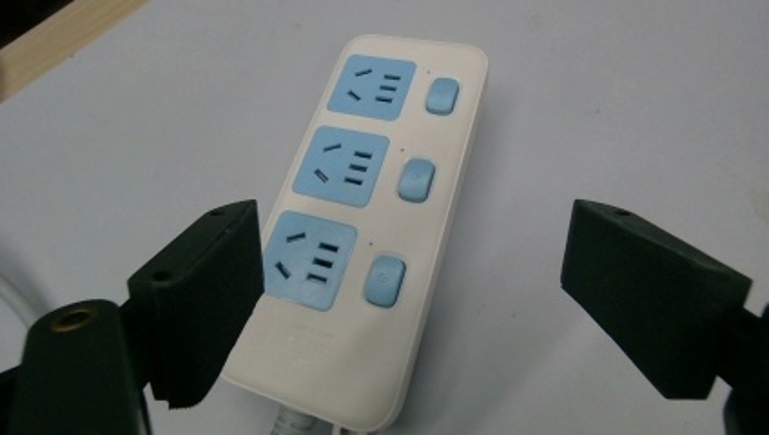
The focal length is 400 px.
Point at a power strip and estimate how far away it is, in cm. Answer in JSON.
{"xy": [360, 223], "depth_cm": 15.4}
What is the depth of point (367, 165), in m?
0.164
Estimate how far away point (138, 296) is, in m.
0.066
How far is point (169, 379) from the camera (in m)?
0.068
